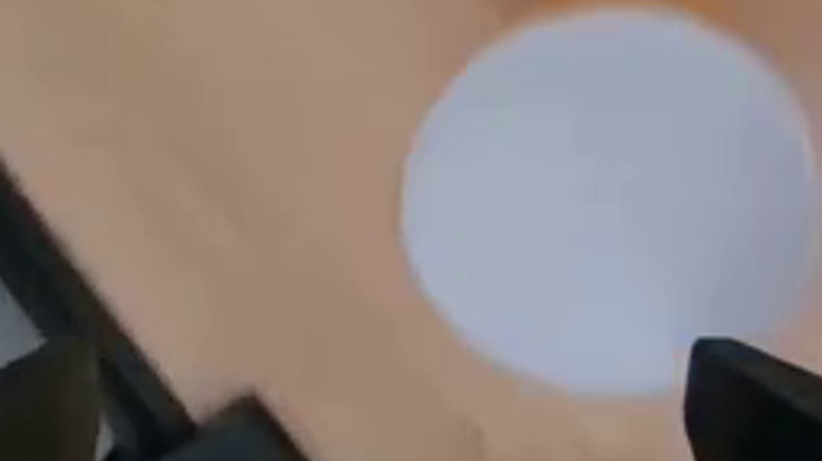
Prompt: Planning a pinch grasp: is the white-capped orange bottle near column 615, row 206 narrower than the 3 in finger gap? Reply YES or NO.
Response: YES

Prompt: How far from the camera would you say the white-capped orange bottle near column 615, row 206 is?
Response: 11.1 cm

